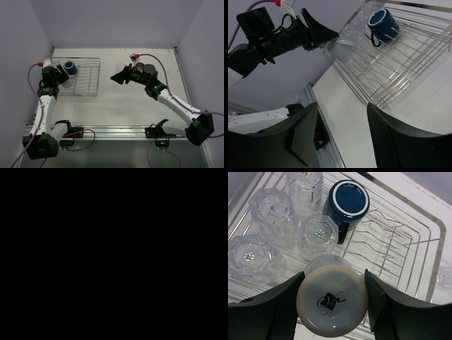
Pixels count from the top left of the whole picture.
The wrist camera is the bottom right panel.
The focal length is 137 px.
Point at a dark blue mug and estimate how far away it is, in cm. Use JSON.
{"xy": [347, 201], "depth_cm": 25.3}
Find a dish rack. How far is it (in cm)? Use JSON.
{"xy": [403, 243], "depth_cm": 41.6}
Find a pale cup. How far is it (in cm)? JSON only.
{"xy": [331, 306], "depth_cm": 11.1}
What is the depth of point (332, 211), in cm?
25.6
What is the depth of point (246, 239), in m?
0.20
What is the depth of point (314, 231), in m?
0.23
